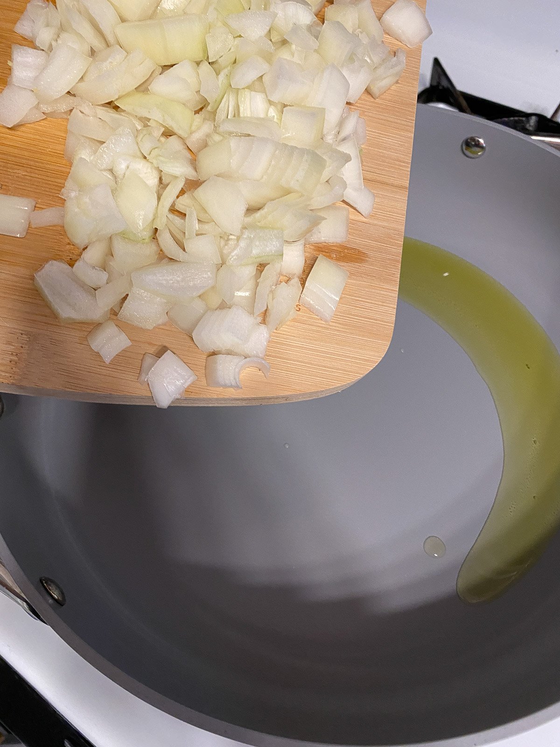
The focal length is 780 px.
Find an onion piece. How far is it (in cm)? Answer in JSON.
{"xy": [166, 38], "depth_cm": 26.1}
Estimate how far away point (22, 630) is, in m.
0.305
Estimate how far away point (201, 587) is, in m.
0.345
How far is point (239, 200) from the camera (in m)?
0.262
